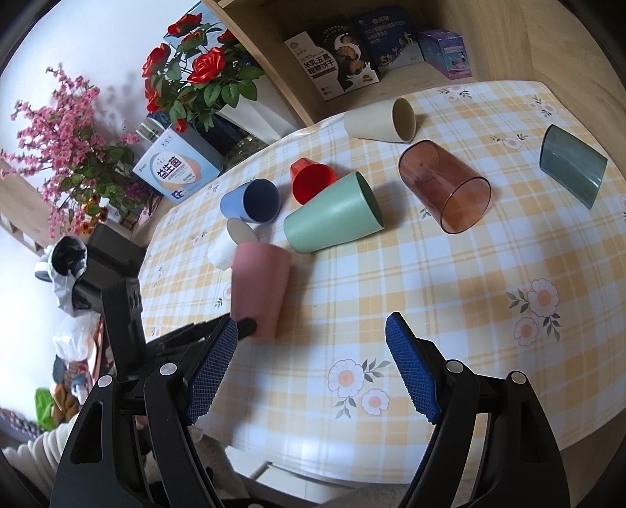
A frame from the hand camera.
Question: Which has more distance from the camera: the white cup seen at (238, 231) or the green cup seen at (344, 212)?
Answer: The white cup

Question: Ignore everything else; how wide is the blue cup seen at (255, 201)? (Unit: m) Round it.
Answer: 0.06 m

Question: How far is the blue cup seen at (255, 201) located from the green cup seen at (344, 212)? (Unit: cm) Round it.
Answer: 18 cm

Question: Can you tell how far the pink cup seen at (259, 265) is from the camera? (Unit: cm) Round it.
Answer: 25 cm

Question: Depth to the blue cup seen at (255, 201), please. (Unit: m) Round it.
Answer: 0.36 m

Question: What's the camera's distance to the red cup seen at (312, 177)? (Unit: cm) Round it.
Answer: 32 cm

